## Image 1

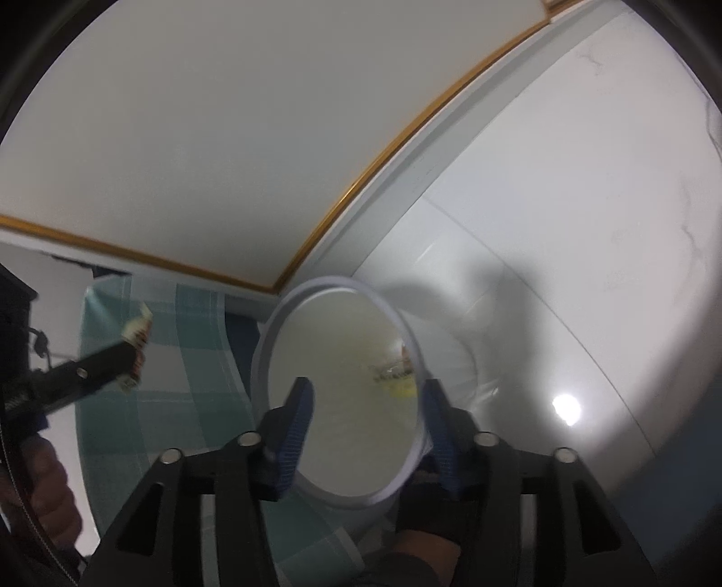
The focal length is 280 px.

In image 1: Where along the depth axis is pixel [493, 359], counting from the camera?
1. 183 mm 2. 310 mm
2.
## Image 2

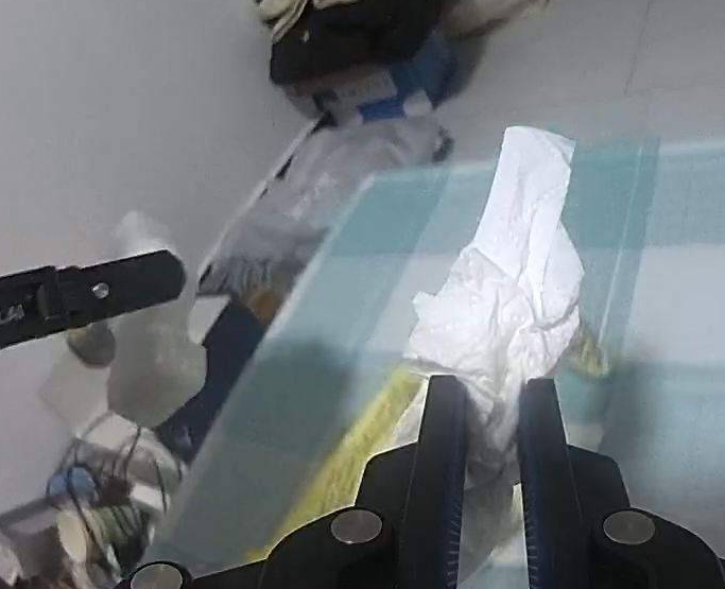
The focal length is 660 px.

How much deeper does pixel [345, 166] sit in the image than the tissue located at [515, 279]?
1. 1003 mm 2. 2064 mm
1.
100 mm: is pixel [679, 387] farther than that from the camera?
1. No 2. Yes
2.
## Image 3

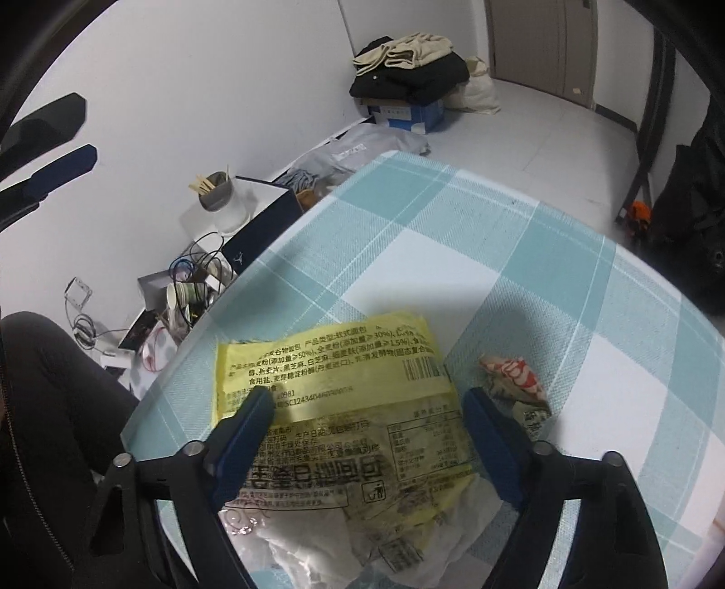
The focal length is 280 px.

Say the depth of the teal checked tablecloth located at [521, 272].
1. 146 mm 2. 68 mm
1.
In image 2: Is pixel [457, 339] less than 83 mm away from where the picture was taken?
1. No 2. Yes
1.
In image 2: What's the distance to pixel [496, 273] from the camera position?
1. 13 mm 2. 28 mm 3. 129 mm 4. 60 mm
3.
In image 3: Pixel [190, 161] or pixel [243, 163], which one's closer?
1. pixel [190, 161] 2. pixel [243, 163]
1.
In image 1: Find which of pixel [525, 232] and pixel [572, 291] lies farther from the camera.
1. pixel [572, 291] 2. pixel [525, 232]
2.
